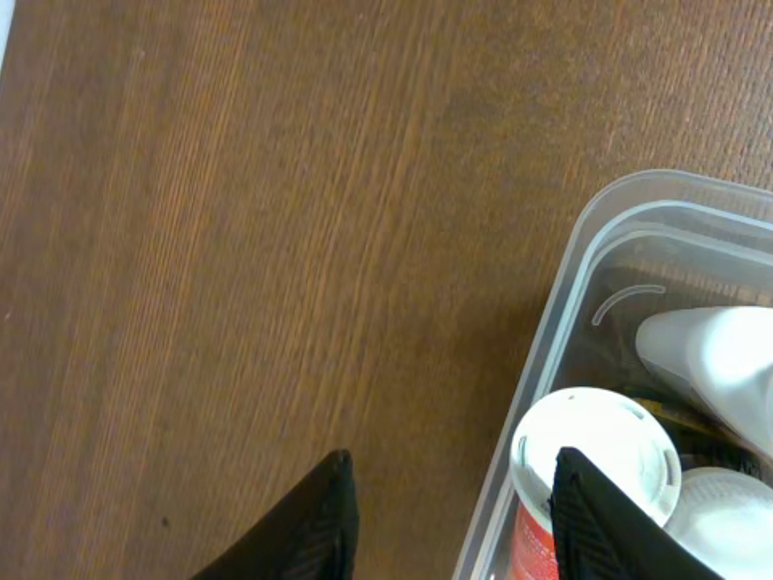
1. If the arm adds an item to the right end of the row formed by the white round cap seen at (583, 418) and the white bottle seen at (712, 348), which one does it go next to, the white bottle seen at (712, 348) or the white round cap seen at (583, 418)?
the white bottle
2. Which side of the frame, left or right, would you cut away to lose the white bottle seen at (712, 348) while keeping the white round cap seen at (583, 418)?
right
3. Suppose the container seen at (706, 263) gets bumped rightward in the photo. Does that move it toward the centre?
no
